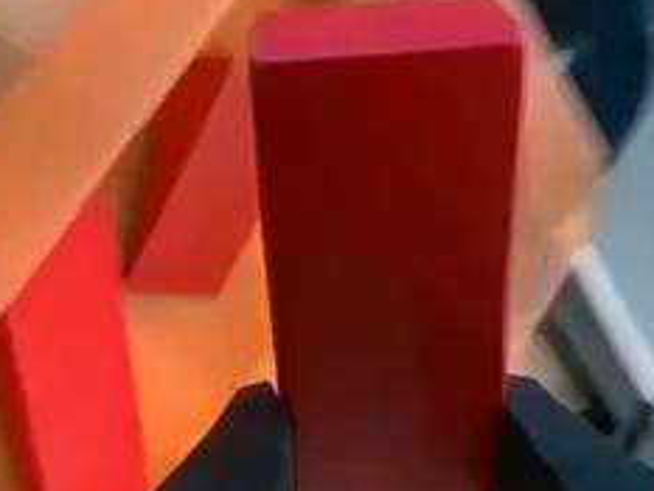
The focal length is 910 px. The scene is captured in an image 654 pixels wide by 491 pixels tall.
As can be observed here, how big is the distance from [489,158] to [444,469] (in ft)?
0.119

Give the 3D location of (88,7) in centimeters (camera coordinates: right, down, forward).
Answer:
(-5.3, -5.3, 20.2)

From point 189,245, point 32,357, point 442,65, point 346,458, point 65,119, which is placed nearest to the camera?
point 442,65

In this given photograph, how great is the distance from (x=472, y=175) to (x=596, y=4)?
23.9 cm

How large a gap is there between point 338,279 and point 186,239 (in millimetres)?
145

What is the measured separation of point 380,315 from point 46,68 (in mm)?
131

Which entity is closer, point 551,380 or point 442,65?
point 442,65

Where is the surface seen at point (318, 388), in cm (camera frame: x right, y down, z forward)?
(-0.1, 1.5, 9.5)

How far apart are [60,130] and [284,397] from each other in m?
0.097

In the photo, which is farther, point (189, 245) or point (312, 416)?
point (189, 245)

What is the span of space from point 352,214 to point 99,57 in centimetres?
11.2

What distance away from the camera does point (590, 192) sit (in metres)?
0.244

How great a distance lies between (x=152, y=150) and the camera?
221 mm

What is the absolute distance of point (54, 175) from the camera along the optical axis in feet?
0.534

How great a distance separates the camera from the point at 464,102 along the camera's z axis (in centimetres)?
8.0

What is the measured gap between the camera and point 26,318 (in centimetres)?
19.3

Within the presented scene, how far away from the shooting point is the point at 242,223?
0.790 ft

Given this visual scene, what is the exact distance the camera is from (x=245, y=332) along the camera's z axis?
26.0cm

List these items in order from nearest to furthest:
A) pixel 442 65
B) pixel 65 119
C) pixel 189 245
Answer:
pixel 442 65 < pixel 65 119 < pixel 189 245

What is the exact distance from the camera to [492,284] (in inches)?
3.53

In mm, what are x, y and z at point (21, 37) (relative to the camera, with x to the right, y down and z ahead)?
(-67, -45, 197)

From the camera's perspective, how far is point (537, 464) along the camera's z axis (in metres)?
0.084
